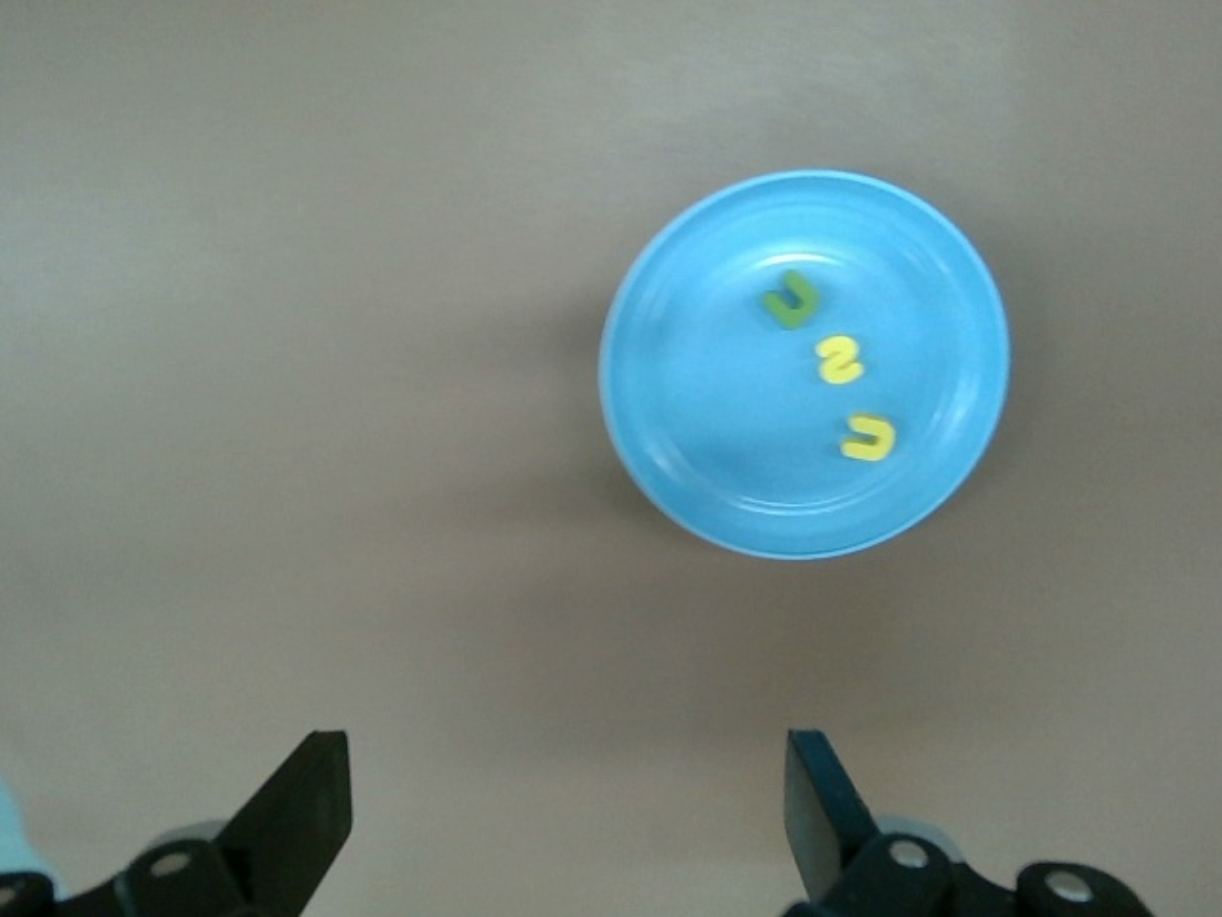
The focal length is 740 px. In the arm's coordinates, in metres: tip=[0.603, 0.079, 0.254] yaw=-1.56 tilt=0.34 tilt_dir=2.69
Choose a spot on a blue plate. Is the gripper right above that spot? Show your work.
Blue plate: at (804, 363)
Spot straight below the gripper: (669, 407)
Error right in the image ~ 0.068 m
Error up in the image ~ 0.023 m
Image right, in the arm's axes = (cos(yaw), sin(yaw)) = (cos(-1.56), sin(-1.56)) = (0.011, -1.000)
Image up, in the arm's axes = (-sin(yaw), cos(yaw)) = (1.000, 0.011)
Move = error right * image right + error up * image up = 0.068 * (0.011, -1.000) + 0.023 * (1.000, 0.011) = (0.024, -0.068) m
New position = tip + move = (0.603, 0.079) + (0.024, -0.068) = (0.627, 0.011) m
Distance to move = sqrt(0.024**2 + (-0.068)**2) = 0.072 m
Lined up (within 0.02 m)? 0.072 >= 0.02, so no
